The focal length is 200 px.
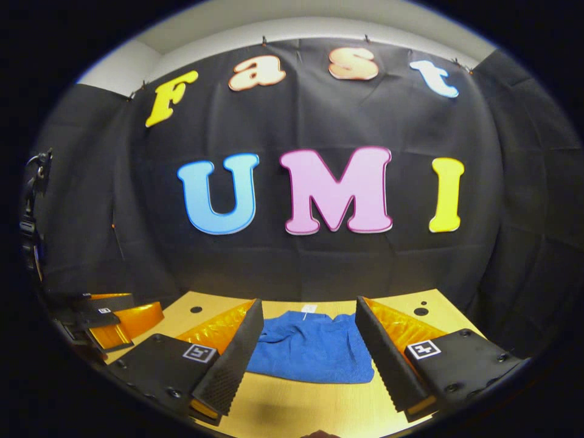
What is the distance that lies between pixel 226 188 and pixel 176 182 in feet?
0.731

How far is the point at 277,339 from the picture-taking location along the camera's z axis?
471mm

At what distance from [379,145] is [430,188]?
258 millimetres

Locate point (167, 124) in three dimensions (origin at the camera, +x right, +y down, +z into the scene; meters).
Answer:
(-0.552, -0.471, 0.625)

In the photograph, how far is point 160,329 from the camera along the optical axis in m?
0.470

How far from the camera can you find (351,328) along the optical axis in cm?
50.0

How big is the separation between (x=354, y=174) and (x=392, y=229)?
253mm

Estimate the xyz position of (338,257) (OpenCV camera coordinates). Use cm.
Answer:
(16.6, 15.5, 67.0)

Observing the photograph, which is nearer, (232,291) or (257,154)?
(257,154)

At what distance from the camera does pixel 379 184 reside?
59.9 cm

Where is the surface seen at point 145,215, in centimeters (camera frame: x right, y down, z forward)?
(-62.0, -2.4, 64.6)

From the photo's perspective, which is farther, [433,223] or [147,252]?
[147,252]

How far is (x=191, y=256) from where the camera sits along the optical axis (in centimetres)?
71.0

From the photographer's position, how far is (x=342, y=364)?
335mm

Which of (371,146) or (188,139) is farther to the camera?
(188,139)

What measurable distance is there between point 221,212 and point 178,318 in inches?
20.04

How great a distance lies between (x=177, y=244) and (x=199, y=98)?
28.23 inches

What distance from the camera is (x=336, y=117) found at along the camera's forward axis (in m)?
0.579

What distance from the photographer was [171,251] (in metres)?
0.696

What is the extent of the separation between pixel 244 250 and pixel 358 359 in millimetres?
571

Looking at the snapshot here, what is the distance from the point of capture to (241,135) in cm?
64.3
